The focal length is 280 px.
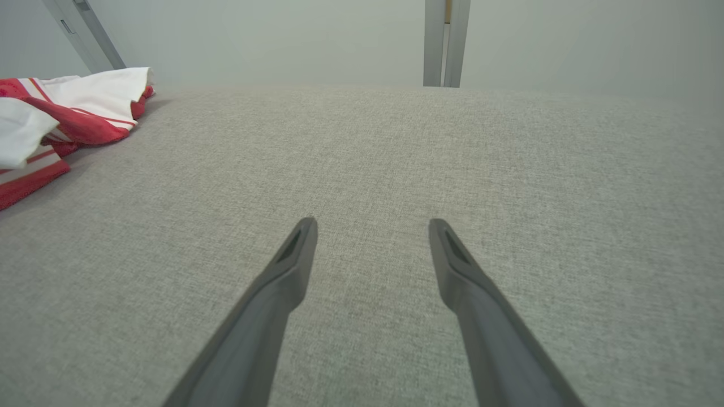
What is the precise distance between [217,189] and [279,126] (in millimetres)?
90

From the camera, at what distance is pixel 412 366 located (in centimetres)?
10.8

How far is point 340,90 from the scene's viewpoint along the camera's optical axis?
0.324 metres

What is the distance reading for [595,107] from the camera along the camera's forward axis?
237mm

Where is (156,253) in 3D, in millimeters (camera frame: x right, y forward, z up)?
(-122, 164, -31)

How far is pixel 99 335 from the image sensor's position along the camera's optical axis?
13.4 cm

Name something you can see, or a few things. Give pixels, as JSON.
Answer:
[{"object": "garment", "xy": [73, 107]}]

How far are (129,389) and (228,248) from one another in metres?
0.074

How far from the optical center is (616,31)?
435 millimetres

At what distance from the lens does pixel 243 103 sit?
31.8cm

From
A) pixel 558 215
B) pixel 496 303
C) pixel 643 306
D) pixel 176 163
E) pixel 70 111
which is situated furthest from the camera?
pixel 70 111

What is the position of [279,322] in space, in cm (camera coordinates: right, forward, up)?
(-2.1, 7.3, -3.2)

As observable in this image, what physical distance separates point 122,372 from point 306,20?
0.668 meters

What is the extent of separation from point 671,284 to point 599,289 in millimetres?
33

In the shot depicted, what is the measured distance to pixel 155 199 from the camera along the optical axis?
200 mm

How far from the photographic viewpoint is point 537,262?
132 mm

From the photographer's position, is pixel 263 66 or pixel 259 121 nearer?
pixel 259 121

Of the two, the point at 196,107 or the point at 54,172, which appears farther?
the point at 196,107
